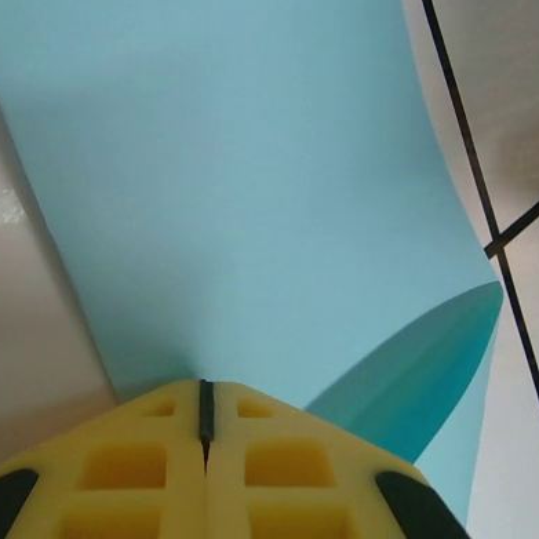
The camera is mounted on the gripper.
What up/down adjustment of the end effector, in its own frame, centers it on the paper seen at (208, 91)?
1.9 inches up
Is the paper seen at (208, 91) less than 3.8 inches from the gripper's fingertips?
yes
